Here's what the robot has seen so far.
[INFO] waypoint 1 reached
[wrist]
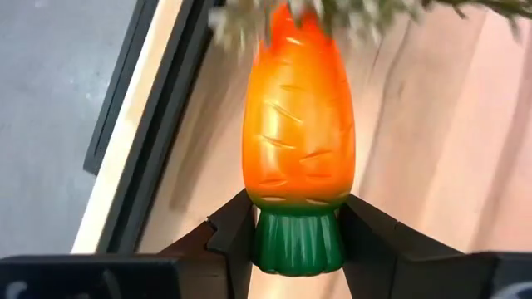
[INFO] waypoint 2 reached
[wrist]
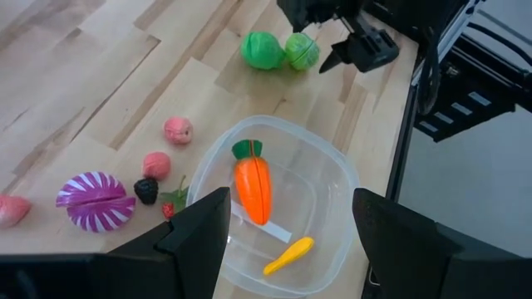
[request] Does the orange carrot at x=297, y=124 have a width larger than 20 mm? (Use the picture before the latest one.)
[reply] Yes
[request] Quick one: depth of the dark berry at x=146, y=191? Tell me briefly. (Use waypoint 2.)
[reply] Maybe 267 mm.
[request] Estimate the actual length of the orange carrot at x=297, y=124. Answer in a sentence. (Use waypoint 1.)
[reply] My estimate is 76 mm.
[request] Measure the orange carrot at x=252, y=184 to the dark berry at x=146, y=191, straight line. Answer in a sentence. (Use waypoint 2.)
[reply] My estimate is 105 mm.
